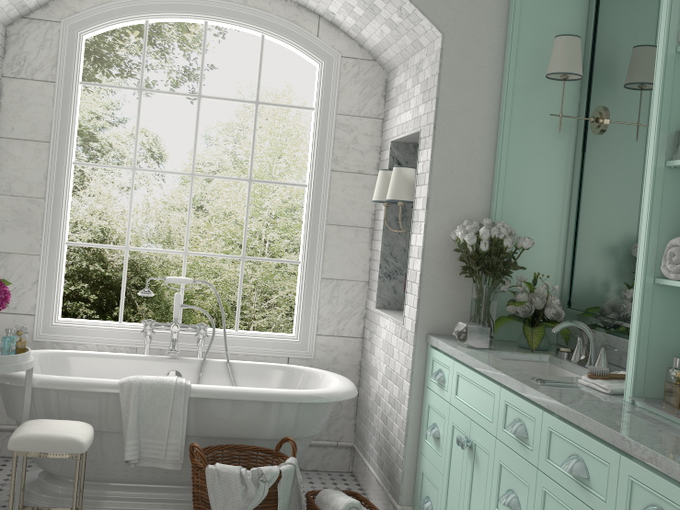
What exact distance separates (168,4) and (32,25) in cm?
87

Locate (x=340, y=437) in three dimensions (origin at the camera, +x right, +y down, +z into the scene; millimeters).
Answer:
(5, 1246, 5593)

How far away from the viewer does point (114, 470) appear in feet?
14.5

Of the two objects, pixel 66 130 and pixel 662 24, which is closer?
pixel 662 24

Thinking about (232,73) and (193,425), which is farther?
(232,73)

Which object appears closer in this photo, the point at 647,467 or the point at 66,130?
the point at 647,467

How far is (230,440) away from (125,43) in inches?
277

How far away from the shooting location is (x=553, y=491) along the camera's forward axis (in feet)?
9.34

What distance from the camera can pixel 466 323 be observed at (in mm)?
4106

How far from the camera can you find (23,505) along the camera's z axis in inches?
158

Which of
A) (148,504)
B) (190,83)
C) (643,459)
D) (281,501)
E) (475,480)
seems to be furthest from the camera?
(190,83)

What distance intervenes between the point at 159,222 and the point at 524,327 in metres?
7.05

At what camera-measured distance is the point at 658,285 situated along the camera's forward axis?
2.93 meters

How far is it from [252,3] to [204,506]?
3.21 m

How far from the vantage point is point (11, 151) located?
201 inches

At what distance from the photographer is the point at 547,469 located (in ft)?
9.51

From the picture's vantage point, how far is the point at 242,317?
1053cm

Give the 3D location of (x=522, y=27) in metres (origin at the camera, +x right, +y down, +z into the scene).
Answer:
(0.97, -1.22, 4.35)

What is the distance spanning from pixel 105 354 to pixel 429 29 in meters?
2.73

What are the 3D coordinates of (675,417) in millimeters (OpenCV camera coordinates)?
(1062, 514, 2630)

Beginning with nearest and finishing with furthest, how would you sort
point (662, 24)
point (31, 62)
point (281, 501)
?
1. point (662, 24)
2. point (281, 501)
3. point (31, 62)

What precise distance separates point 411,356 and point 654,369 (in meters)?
1.64

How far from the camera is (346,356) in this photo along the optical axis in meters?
5.57
